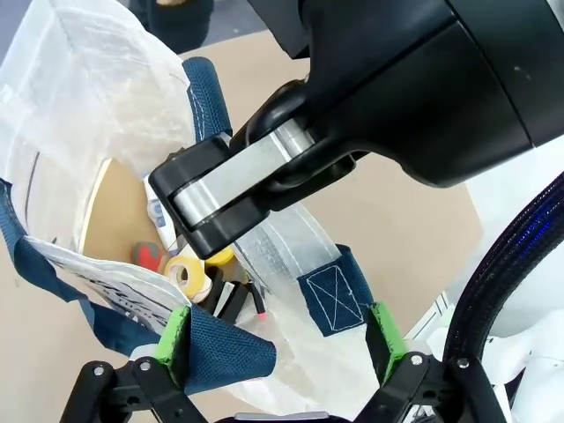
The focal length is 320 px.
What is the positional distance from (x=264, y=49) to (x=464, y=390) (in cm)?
53.2

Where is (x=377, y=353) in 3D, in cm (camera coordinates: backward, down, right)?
(-11.3, 5.4, 3.8)

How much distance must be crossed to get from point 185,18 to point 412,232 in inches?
30.79

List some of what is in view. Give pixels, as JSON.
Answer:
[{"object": "blue handle", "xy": [220, 352]}]

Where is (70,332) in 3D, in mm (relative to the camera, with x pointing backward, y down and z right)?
(-320, 147, -265)

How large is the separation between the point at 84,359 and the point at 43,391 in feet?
0.284

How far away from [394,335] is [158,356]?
0.086 m

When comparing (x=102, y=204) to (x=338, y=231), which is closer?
(x=102, y=204)

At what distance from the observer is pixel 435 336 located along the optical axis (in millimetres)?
703

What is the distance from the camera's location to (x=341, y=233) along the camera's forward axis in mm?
491

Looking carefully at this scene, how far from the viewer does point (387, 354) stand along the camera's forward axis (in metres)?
0.103

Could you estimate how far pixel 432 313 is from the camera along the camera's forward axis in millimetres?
715

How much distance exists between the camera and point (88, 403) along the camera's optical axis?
2.72 inches

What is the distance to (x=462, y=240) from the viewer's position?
0.620m

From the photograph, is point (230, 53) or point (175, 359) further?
point (230, 53)

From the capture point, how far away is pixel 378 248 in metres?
0.517

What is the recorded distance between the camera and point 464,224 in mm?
633

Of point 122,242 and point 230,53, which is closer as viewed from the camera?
point 122,242
